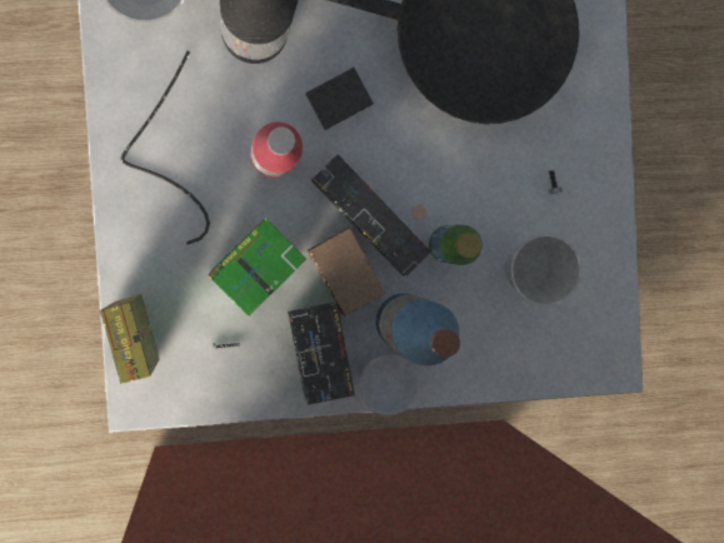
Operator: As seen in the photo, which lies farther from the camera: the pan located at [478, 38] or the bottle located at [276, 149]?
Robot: pan
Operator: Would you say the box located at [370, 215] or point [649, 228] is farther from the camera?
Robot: point [649, 228]
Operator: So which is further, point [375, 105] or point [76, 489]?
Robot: point [76, 489]
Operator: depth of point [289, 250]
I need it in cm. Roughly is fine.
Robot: 133
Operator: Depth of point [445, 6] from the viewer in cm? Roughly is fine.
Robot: 151
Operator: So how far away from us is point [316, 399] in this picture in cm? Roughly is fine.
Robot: 143
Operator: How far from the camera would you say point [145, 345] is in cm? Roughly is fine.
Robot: 134
